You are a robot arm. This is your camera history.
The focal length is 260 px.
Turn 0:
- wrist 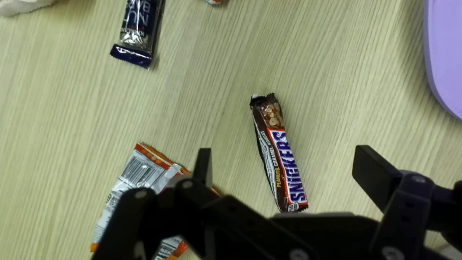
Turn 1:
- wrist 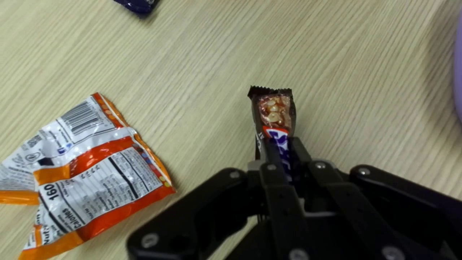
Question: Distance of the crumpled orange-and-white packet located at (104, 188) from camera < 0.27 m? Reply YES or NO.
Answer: YES

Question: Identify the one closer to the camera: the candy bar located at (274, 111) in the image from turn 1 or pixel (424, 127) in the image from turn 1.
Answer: the candy bar located at (274, 111) in the image from turn 1

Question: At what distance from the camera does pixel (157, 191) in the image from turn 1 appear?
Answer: approx. 0.209 m

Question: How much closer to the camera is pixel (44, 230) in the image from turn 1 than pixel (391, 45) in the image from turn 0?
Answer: 0.097 m

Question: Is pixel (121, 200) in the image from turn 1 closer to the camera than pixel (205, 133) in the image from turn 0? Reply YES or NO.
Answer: YES

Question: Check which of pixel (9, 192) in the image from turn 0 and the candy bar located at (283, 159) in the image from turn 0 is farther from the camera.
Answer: pixel (9, 192) in the image from turn 0

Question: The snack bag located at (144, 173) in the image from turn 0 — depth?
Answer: approx. 0.276 m

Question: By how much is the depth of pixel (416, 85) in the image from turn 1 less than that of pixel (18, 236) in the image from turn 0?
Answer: 0.087 m

